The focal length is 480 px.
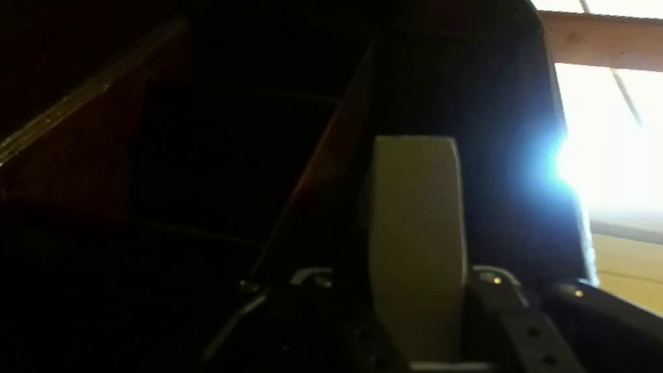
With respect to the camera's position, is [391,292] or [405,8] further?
[405,8]

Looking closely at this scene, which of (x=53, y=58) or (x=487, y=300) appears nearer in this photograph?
(x=487, y=300)

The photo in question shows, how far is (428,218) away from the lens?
141 mm

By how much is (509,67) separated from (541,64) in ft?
0.113

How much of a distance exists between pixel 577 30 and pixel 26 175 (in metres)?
0.812

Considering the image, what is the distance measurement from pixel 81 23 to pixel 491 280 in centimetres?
25.1

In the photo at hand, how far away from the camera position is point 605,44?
785 millimetres

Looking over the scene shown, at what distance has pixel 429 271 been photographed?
13.4 centimetres

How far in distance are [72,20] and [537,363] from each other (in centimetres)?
27.1

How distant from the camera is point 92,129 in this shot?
27.7 cm

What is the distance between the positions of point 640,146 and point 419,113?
497 millimetres

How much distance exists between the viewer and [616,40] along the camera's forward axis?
0.778 metres

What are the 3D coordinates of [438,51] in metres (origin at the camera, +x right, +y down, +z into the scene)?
(0.077, -0.098, 0.353)

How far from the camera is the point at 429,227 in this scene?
0.458 feet

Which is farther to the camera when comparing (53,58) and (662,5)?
(662,5)

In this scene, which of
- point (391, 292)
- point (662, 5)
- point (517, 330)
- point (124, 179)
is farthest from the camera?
point (662, 5)

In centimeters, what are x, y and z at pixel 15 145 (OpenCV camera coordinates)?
(-15.5, -2.0, 23.0)

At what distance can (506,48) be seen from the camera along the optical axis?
34.2 centimetres

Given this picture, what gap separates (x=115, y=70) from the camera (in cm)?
29.1

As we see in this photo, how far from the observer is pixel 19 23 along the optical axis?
0.731 feet

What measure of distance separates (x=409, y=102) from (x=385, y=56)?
1.50 inches

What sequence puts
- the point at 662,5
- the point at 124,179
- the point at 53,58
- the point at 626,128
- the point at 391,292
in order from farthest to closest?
the point at 662,5
the point at 626,128
the point at 124,179
the point at 53,58
the point at 391,292

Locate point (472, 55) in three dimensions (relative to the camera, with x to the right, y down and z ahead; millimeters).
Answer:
(100, -93, 348)
